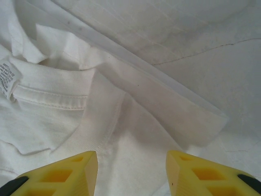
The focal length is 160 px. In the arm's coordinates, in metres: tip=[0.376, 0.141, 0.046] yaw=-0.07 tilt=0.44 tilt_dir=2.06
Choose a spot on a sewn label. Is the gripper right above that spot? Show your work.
Sewn label: at (8, 81)
Spot straight below the gripper: (138, 144)
Gap right in the picture ~ -0.096 m
Gap up in the picture ~ 0.046 m
Picture right, in the arm's axes = (cos(yaw), sin(yaw)) = (cos(-0.07), sin(-0.07)) = (0.998, -0.070)
Picture up, in the arm's axes = (-sin(yaw), cos(yaw)) = (0.070, 0.998)
Move = gap right * picture right + gap up * picture up = -0.096 * (0.998, -0.070) + 0.046 * (0.070, 0.998) = (-0.093, 0.053) m
New position = tip + move = (0.376, 0.141) + (-0.093, 0.053) = (0.283, 0.194) m
Distance to move = sqrt((-0.093)**2 + 0.053**2) = 0.107 m
Lined up (within 0.02 m)? 0.107 >= 0.02, so no
